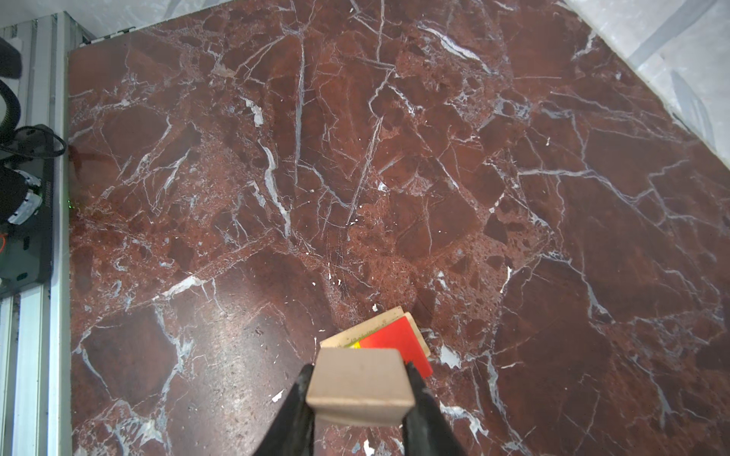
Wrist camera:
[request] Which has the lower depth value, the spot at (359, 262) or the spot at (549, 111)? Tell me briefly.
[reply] The spot at (359, 262) is closest.
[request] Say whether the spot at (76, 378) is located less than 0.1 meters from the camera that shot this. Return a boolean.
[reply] False
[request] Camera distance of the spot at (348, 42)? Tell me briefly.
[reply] The depth is 0.367 meters.
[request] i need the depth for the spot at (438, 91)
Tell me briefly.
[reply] Approximately 0.333 meters.
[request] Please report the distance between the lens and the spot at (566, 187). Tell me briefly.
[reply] Estimated at 0.284 meters.
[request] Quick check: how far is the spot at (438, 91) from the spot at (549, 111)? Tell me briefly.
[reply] 0.136 meters
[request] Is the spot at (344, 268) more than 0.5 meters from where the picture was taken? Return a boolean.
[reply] False
